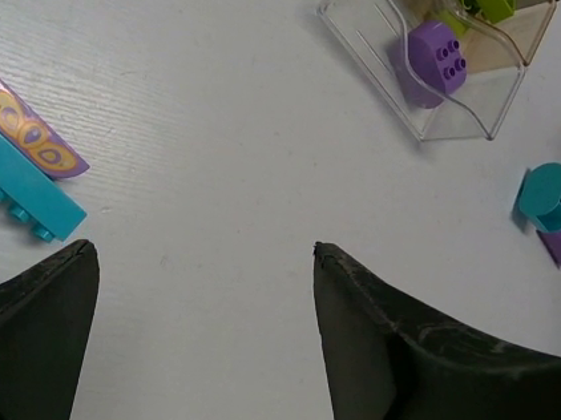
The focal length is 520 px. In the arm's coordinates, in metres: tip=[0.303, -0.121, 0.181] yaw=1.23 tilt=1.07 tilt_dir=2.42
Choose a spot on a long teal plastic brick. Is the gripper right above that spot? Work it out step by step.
Long teal plastic brick: pixel (39, 204)
Where the gripper would land: (48, 242)
Offset right in the picture ≈ -0.013 m
Offset up in the picture ≈ 0.020 m
Picture right, in the arm's axes = (cos(yaw), sin(yaw)) = (cos(1.23), sin(1.23)) = (0.334, 0.942)
Picture up, in the arm's axes = (-sin(yaw), cos(yaw)) = (-0.942, 0.334)
Move = offset right * picture right + offset up * picture up = -0.013 * (0.334, 0.942) + 0.020 * (-0.942, 0.334) = (-0.023, -0.006) m
New position = tip + move = (0.303, -0.121) + (-0.023, -0.006) = (0.280, -0.127) m
Distance to move = sqrt((-0.023)^2 + (-0.006)^2) = 0.024 m
Lined up (within 0.02 m)? 0.024 >= 0.02, so no
